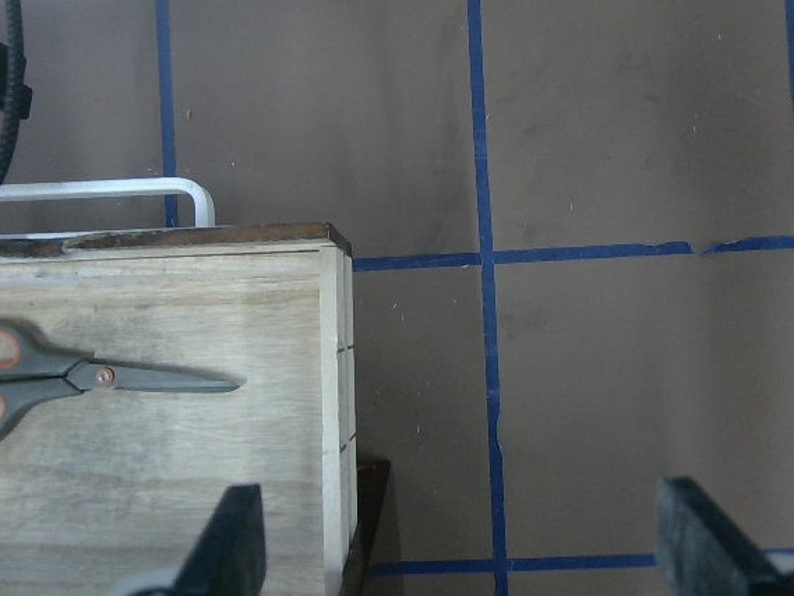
- the scissors at (9, 373) horizontal side vs hand: left
- gripper advance to level with the scissors at (9, 373): 22.4cm
